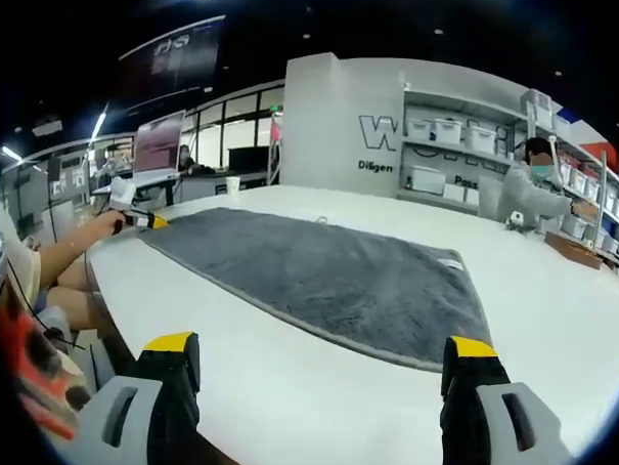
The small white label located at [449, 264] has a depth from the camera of 0.340 metres.
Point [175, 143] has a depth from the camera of 0.641 metres.
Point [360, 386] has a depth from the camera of 0.141 metres.
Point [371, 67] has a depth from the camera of 2.237 metres.
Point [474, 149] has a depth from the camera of 1.554 metres.
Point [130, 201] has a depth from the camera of 0.399 metres.
